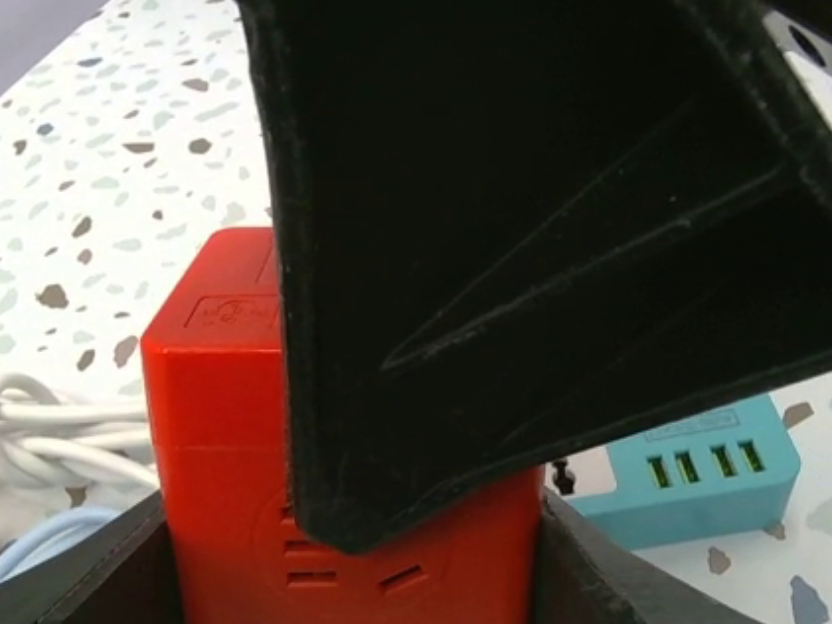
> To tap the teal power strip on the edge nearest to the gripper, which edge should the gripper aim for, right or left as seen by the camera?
left
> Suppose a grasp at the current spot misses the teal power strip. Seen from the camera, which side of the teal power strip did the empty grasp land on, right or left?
left
